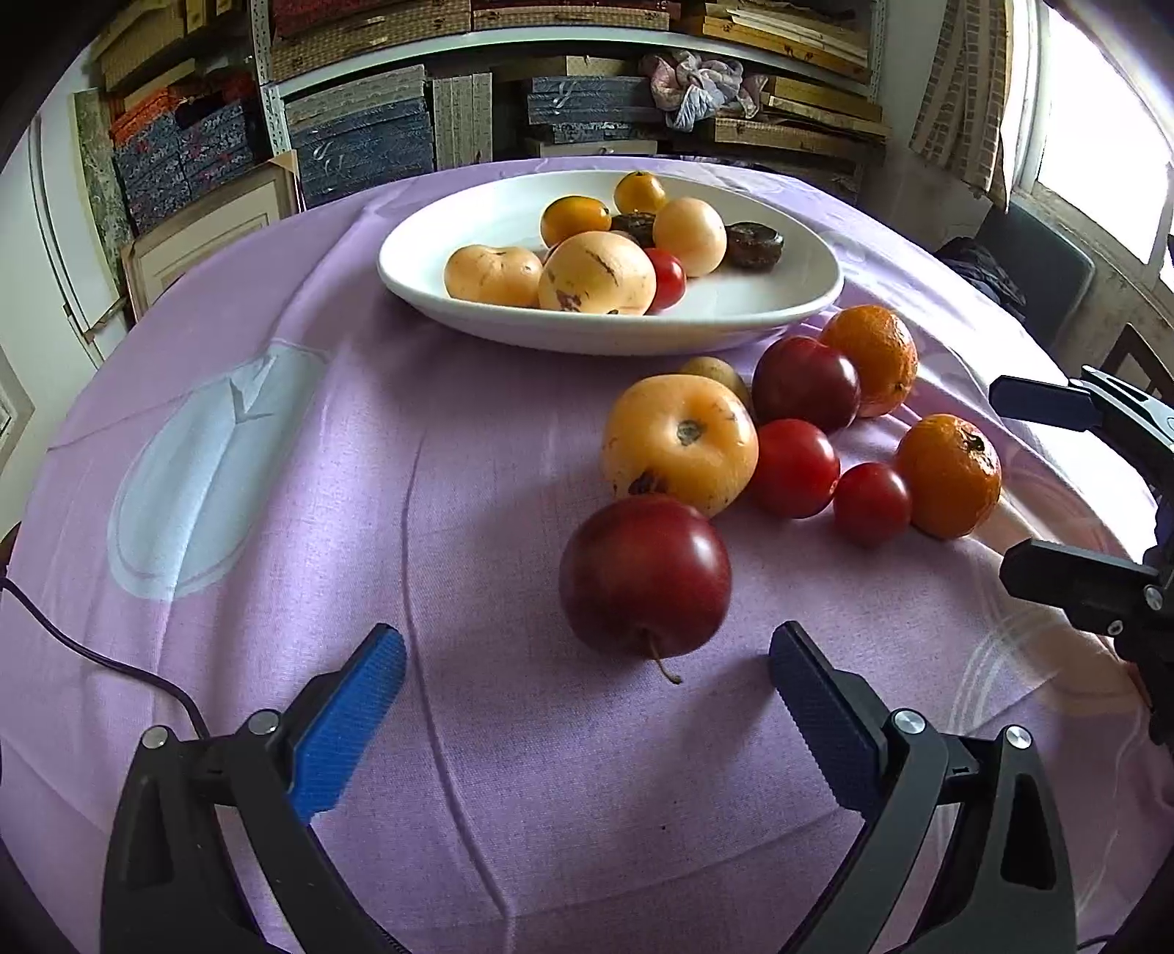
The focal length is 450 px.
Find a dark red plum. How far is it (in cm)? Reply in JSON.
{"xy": [645, 577], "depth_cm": 9.1}
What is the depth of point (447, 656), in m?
0.112
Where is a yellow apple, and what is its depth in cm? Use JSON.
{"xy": [679, 441], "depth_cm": 11.5}
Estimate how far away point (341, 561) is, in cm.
12.6
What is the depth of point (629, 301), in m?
0.156
